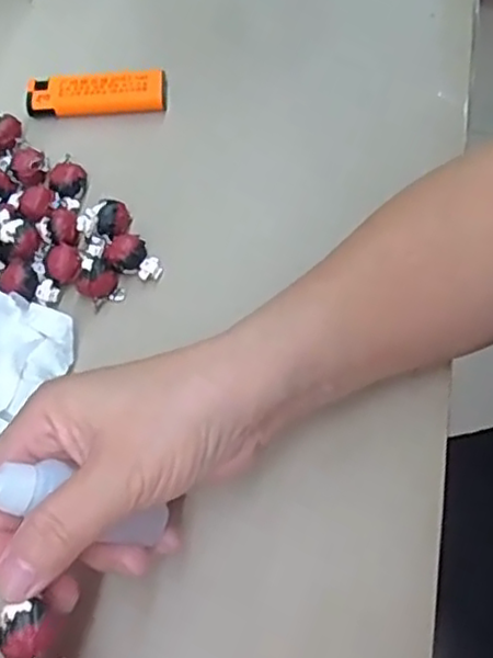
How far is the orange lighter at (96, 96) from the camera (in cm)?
41.0
